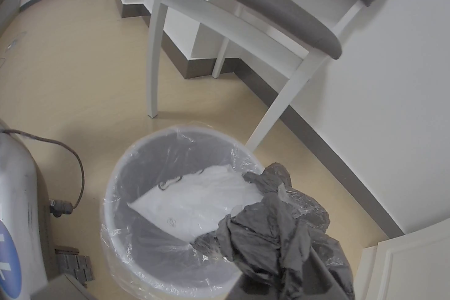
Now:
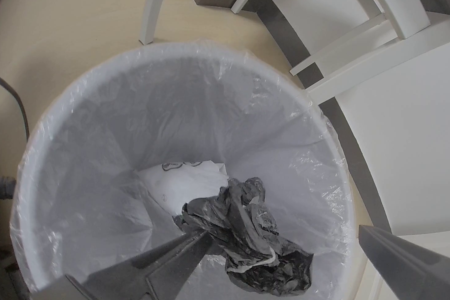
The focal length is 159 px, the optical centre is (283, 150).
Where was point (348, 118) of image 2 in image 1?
[326, 139]
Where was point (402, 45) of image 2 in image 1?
[292, 81]
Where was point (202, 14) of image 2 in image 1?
[190, 86]
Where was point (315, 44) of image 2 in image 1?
[278, 86]
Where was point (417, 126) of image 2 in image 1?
[387, 128]
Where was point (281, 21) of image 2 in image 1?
[253, 73]
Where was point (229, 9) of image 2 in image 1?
[210, 76]
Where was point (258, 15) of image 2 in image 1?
[235, 73]
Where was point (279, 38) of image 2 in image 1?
[255, 88]
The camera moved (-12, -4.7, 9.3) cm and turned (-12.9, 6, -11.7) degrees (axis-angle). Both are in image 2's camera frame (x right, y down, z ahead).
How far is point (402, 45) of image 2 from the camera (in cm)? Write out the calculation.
In image 1: (292, 81)
Lens distortion: too large to triangulate
Depth ≈ 13.4 cm
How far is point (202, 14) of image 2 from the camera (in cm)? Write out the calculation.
In image 1: (190, 86)
Lens distortion: too large to triangulate
Depth ≈ 36.1 cm
